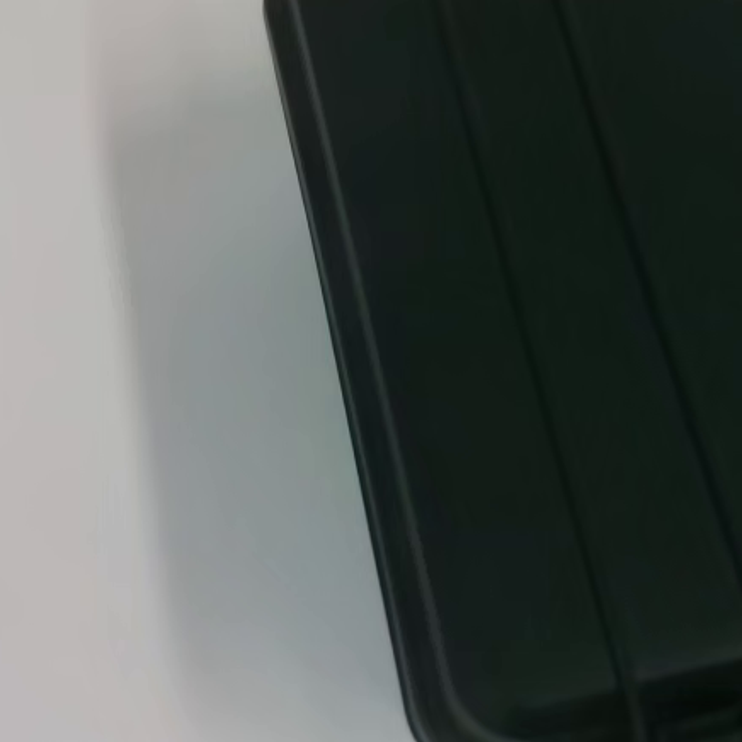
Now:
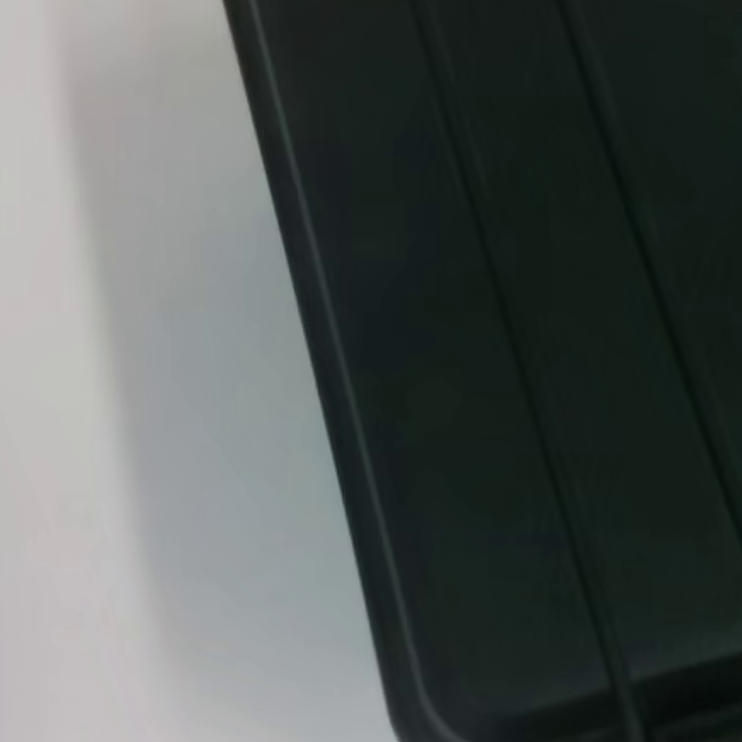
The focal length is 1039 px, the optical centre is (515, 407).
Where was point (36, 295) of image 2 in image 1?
[63, 323]
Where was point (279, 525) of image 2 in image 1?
[286, 549]
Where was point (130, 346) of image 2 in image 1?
[150, 375]
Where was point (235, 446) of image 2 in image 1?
[246, 473]
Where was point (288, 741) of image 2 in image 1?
out of view
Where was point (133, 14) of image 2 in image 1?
[168, 69]
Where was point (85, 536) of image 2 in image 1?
[99, 553]
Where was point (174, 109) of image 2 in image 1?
[202, 158]
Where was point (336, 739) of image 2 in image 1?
out of view
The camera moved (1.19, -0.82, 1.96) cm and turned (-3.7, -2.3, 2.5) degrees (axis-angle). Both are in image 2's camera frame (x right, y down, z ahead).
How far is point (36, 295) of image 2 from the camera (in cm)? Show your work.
In image 1: (63, 323)
Lens distortion: small
With the camera's turn undone = (63, 323) rotated by (3.7, 2.3, -2.5) degrees = (104, 276)
Disparity in x = 104 - 36 = 68 px
Pixels from centre = 104 - 515 = -411 px
Depth = (focal length × move right - pixels from centre × move ahead) / disparity = (1039 × 1.19 - (-411) × 1.96) / 68 = (1236.41 - (-805.56)) / 68 = 2041.97 / 68 = 30.0 cm
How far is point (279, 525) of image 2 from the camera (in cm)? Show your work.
In image 1: (286, 549)
Lens distortion: small
With the camera's turn undone = (286, 549) rotated by (3.7, 2.3, -2.5) degrees = (336, 489)
Disparity in x = 336 - 279 = 57 px
Pixels from centre = 336 - 515 = -179 px
Depth = (focal length × move right - pixels from centre × move ahead) / disparity = (1039 × 1.19 - (-179) × 1.96) / 57 = (1236.41 - (-350.84)) / 57 = 1587.25 / 57 = 27.8 cm
